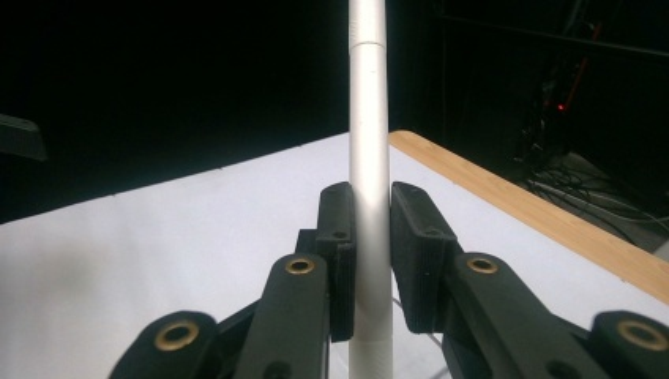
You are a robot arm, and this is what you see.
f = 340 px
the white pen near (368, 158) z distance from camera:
9.0 cm
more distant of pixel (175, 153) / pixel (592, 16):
pixel (592, 16)
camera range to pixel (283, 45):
55.7 cm
